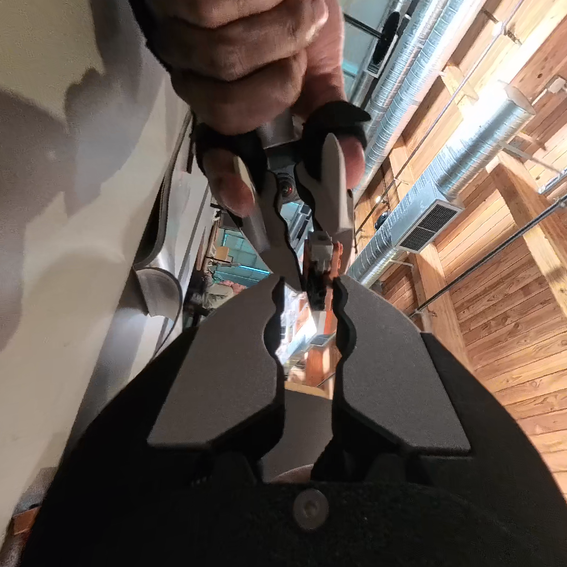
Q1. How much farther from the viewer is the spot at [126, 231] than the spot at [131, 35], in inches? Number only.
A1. 2.5

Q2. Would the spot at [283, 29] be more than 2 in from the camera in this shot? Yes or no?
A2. Yes.

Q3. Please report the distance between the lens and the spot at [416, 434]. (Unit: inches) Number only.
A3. 2.4

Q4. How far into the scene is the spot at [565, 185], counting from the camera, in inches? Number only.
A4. 93.9

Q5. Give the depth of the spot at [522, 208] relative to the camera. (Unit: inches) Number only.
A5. 90.3

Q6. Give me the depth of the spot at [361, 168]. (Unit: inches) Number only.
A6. 6.6

